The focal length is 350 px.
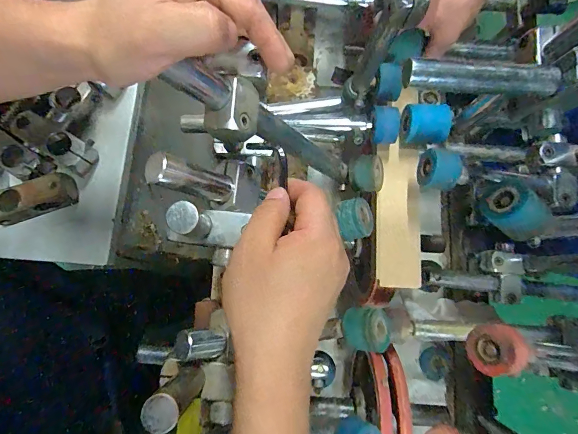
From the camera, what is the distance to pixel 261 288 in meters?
0.21

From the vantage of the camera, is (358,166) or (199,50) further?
(358,166)

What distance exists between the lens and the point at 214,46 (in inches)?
8.25

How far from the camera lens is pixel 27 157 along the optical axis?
0.37 meters

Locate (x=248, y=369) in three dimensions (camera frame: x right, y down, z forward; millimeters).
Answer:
(-24, 88, 207)

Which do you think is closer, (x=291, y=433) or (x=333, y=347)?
(x=291, y=433)

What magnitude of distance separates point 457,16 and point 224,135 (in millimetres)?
331

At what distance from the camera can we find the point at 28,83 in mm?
241

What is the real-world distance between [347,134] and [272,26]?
0.814 ft

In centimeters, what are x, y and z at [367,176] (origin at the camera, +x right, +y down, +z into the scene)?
(9.5, -4.9, 42.8)

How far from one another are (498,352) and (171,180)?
1.179 ft

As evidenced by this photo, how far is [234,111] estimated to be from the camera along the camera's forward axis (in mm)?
261

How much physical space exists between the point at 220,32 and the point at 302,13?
58.8 centimetres

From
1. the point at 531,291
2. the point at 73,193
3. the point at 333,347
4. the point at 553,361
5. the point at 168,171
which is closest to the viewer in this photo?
the point at 168,171

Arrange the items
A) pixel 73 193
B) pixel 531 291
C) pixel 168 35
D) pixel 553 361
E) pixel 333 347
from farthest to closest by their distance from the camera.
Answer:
pixel 333 347
pixel 531 291
pixel 553 361
pixel 73 193
pixel 168 35

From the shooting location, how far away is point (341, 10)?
778 mm

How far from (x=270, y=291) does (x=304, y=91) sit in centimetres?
45.5

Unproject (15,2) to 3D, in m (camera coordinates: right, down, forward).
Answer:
(-0.171, -0.134, 0.211)

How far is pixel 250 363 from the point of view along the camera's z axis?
20.7 cm

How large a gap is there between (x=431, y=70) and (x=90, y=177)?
365 mm

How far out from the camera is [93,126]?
404mm

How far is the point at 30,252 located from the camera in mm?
385

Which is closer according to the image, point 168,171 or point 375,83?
point 168,171
